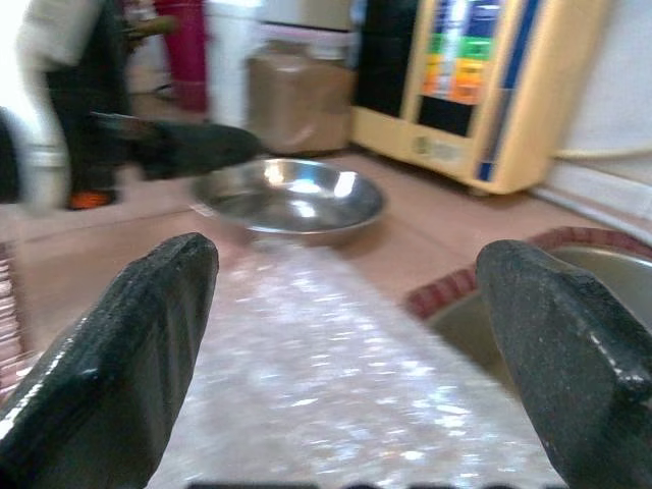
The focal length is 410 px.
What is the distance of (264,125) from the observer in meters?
0.495

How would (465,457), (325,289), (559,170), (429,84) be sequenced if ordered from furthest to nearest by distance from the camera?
1. (559,170)
2. (429,84)
3. (325,289)
4. (465,457)

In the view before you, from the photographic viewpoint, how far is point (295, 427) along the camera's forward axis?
0.466ft

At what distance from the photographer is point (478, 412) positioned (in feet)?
0.466

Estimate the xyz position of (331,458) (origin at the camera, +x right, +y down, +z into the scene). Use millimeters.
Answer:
(3, 72, 132)

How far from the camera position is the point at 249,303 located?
0.202 m

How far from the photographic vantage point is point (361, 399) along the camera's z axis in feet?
0.491

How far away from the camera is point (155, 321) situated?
6.6cm

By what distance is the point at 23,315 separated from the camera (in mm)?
217

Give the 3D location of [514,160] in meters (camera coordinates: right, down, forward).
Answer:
(0.185, -0.076, 0.388)

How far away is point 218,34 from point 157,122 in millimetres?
374

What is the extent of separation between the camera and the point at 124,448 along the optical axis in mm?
60

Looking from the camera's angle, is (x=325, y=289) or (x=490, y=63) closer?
(x=325, y=289)

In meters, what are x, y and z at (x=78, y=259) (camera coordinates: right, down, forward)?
(-0.162, 0.013, 0.270)

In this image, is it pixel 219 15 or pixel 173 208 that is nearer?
pixel 173 208

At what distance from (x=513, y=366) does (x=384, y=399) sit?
0.245 ft

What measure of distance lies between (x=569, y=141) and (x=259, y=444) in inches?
19.65

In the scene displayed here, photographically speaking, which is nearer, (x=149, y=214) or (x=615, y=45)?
(x=149, y=214)

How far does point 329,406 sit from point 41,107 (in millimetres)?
175

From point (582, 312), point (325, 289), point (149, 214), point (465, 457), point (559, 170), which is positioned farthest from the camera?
point (559, 170)

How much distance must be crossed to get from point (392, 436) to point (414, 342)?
0.137 ft

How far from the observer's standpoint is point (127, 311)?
0.064 metres

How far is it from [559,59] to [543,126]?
61 millimetres
